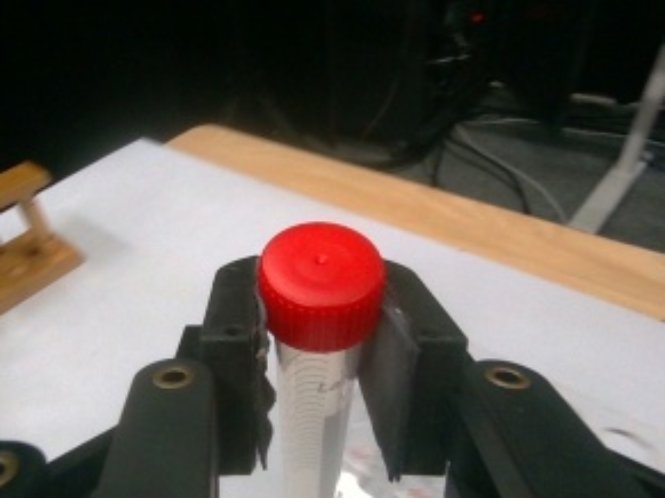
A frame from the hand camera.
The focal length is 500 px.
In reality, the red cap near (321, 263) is 0.02m wide.
